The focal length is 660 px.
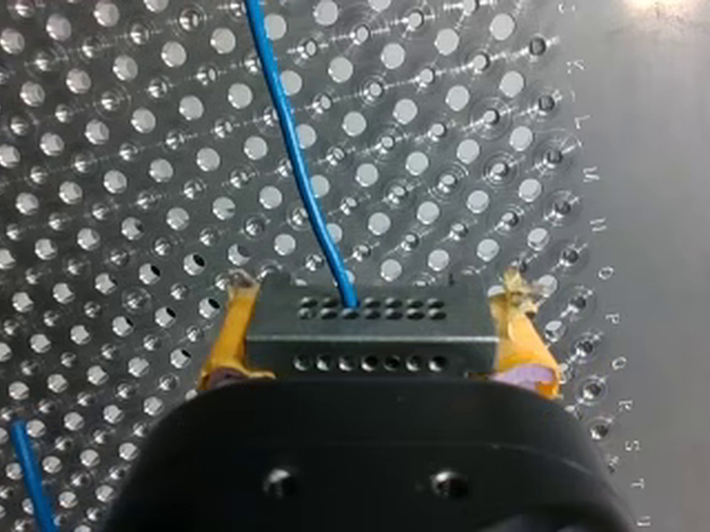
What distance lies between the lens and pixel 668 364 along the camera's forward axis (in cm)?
27.3

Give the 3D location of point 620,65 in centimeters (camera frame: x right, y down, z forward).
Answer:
(9.6, -7.2, 24.0)

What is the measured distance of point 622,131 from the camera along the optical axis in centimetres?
24.7

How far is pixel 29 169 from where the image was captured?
276 millimetres

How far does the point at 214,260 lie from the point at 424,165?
96mm

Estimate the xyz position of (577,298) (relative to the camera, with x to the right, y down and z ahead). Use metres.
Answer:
(0.091, 0.013, 0.269)

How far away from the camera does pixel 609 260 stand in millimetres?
262

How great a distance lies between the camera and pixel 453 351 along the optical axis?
112 millimetres

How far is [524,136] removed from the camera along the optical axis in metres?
0.251

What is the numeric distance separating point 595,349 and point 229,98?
17.9cm

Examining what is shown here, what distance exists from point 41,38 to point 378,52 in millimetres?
130

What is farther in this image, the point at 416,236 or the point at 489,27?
the point at 416,236

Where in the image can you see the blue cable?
(293, 145)

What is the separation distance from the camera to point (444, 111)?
251 mm

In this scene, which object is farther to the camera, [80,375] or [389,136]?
[80,375]

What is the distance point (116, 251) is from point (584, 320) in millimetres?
197

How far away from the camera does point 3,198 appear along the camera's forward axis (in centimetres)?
28.1

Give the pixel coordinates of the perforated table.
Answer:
[67, 222]

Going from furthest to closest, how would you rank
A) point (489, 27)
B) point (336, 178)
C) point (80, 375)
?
point (80, 375)
point (336, 178)
point (489, 27)

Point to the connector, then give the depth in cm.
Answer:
(353, 342), 11.3 cm
